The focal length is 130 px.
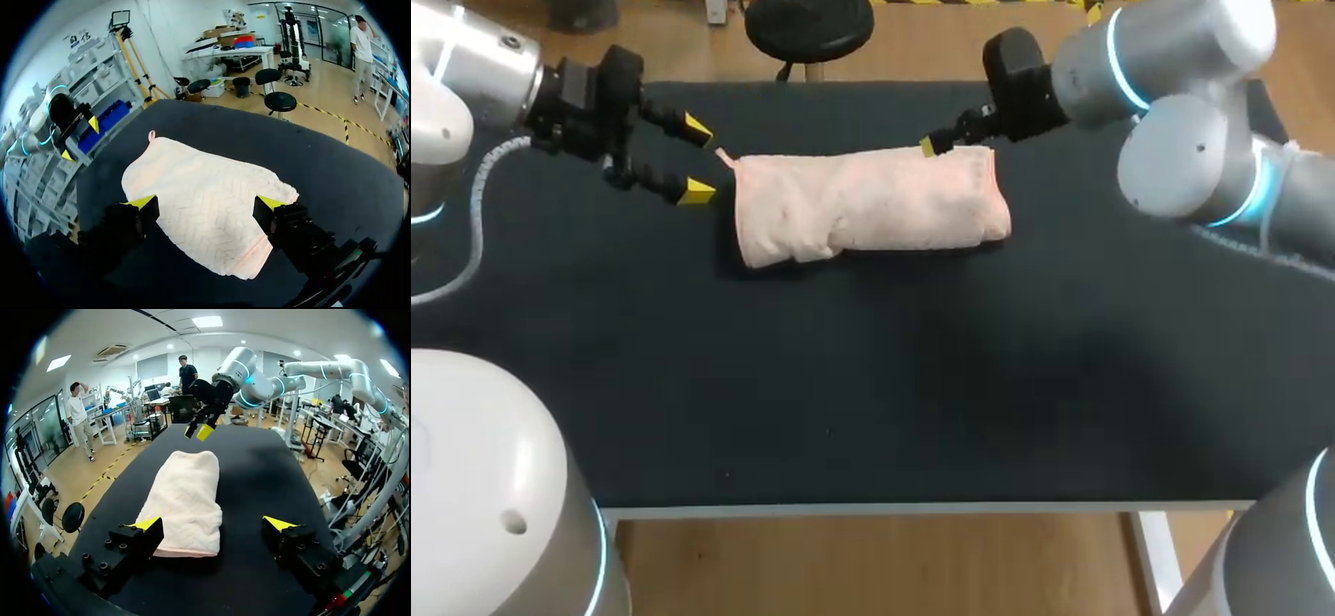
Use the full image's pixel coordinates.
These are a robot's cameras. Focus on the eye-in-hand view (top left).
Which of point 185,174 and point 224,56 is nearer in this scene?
point 185,174

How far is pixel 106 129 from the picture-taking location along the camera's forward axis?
1410mm

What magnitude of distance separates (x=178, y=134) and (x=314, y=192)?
39.0cm

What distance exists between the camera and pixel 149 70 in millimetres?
1860

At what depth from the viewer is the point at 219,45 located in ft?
5.617

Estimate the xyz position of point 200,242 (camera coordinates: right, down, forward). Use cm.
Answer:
(-1.0, 12.9, 15.9)

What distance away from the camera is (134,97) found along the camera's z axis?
194.5 centimetres

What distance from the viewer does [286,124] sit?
0.977 ft

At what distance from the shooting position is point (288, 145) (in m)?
0.259

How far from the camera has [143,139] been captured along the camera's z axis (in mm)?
463

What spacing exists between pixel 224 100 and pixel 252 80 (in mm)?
597

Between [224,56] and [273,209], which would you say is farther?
[224,56]

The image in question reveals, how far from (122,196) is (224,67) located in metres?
3.070

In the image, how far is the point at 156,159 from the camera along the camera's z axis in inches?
11.85

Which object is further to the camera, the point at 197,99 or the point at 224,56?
the point at 197,99

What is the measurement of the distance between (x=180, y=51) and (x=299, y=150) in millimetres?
2717

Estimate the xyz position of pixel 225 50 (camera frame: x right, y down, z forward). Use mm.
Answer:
(249, -1376, 1443)
